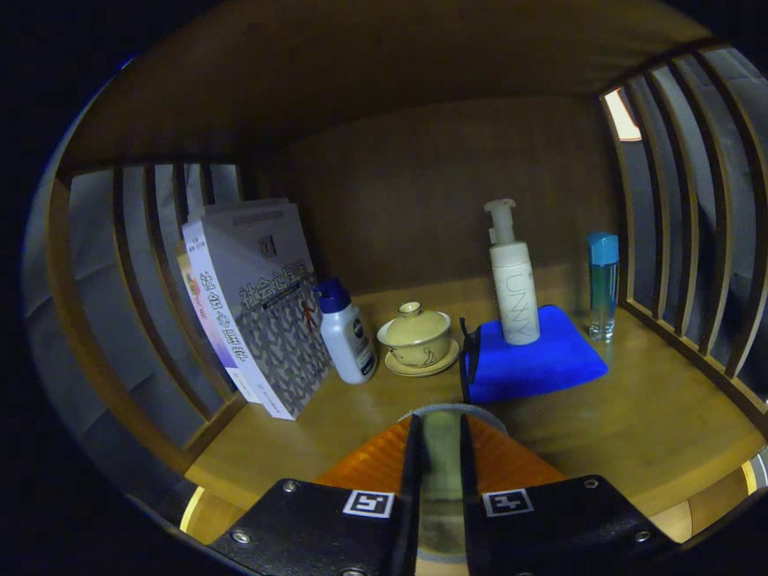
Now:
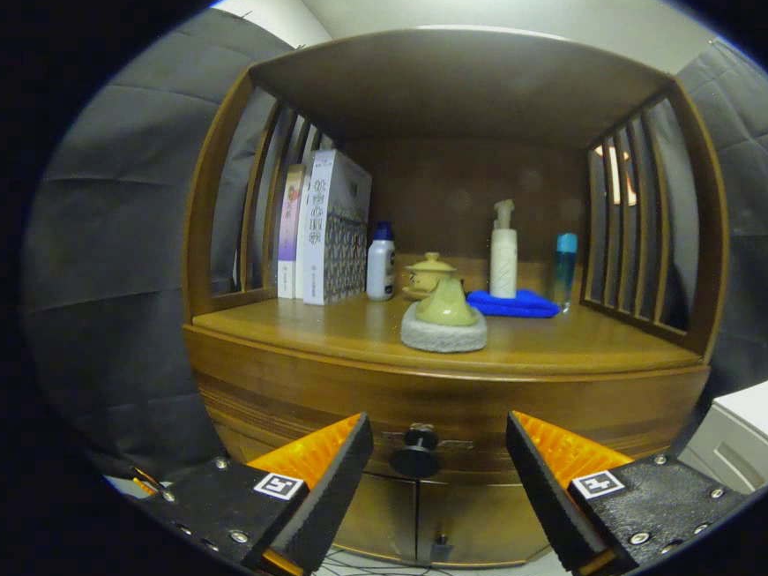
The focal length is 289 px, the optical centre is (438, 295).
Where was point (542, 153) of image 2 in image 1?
[532, 105]
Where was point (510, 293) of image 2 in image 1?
[532, 335]
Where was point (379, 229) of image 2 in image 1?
[326, 297]
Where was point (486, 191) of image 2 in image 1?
[466, 179]
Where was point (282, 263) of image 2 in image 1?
[229, 369]
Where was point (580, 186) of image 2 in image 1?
[599, 143]
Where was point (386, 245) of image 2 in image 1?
[342, 318]
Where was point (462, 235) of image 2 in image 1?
[448, 248]
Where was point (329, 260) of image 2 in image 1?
[273, 369]
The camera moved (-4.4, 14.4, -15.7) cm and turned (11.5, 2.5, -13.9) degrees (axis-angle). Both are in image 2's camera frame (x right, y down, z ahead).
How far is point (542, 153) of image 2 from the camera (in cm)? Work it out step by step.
In image 1: (532, 105)
Lens distortion: too large to triangulate
Depth ≈ 50.6 cm
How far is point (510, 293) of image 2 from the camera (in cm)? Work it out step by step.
In image 1: (532, 335)
Lens distortion: too large to triangulate
Depth ≈ 45.9 cm
